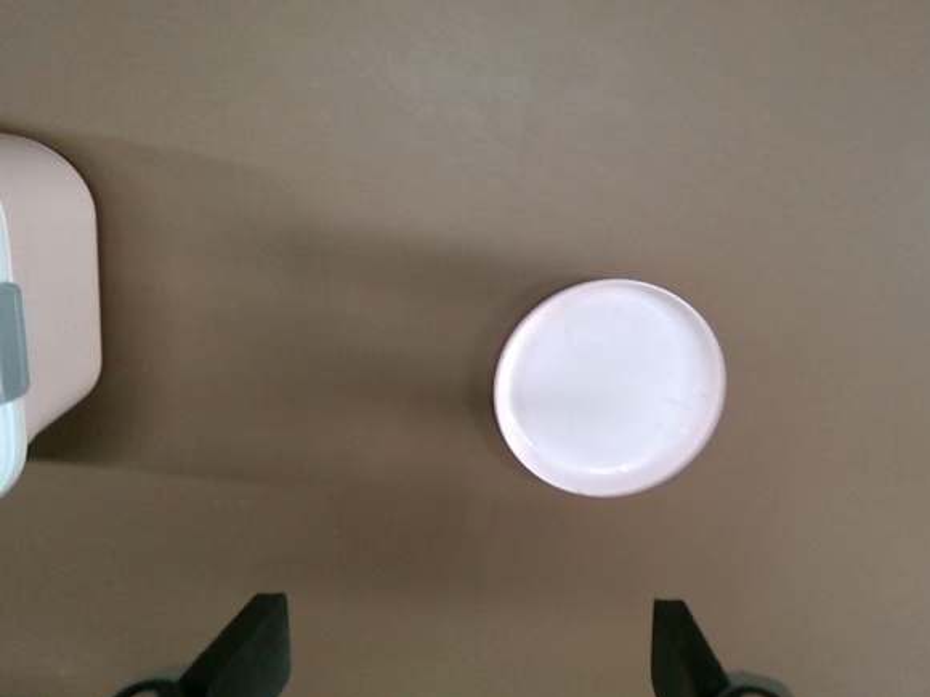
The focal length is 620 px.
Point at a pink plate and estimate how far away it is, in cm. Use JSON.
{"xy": [611, 386], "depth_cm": 51.5}
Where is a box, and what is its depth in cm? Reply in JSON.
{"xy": [42, 305], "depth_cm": 37.9}
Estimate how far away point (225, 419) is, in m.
0.507
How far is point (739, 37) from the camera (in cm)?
43.5
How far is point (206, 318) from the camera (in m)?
0.479
